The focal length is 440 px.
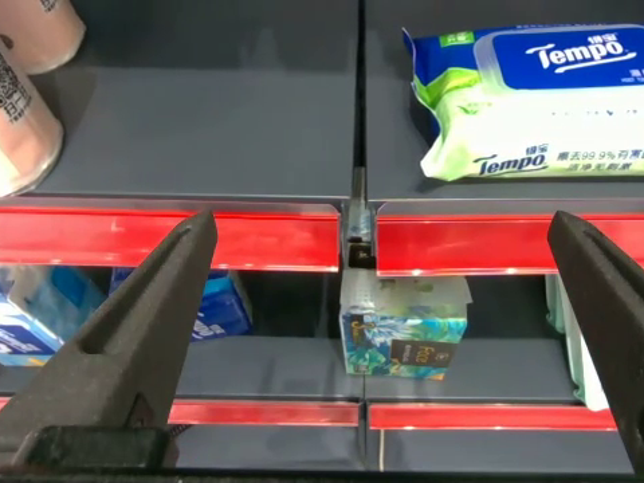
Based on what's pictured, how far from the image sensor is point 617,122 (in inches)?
8.91

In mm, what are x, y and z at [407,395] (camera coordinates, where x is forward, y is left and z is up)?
(588, -117, -208)

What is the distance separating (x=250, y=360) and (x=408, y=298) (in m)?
0.285

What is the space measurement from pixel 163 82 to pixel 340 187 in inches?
6.78

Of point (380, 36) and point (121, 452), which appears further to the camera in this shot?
point (380, 36)

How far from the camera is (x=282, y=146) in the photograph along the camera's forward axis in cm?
29.3

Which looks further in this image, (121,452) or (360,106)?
(360,106)

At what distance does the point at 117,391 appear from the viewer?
7.4cm

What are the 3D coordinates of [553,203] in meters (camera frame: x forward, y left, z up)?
(0.253, -0.138, 0.023)

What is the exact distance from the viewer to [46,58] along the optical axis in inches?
13.56

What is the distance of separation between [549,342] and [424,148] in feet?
1.502

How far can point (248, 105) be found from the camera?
0.318 meters

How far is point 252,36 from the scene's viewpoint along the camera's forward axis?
0.364m

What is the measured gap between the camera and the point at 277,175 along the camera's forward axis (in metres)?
0.279

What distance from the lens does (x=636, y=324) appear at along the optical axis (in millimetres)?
82

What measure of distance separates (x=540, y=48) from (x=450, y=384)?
1.509 ft

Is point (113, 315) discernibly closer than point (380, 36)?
Yes
